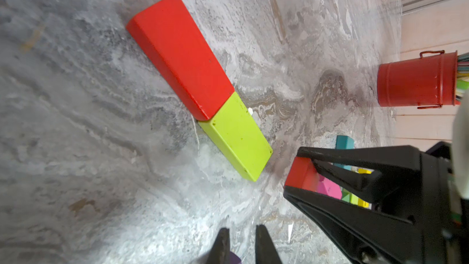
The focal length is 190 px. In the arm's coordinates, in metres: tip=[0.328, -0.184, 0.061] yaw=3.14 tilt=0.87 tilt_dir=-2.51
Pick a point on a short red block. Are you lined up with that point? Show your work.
Short red block: at (164, 29)
Going straight down, the gripper lands at: (195, 205)
Offset right in the picture ≈ -0.027 m
Offset up in the picture ≈ 0.094 m
Picture right, in the arm's axes = (cos(yaw), sin(yaw)) = (cos(3.14), sin(3.14)) = (-1.000, 0.002)
Picture up, in the arm's axes = (-sin(yaw), cos(yaw)) = (-0.002, -1.000)
Move = offset right × picture right + offset up × picture up = -0.027 × (-1.000, 0.002) + 0.094 × (-0.002, -1.000) = (0.027, -0.094) m
Target = tip + move = (0.328, -0.184) + (0.027, -0.094) = (0.355, -0.278) m
Length of the move = √(0.027² + (-0.094)²) = 0.098 m
Lined up (within 0.02 m)? 0.098 ≥ 0.02, so no
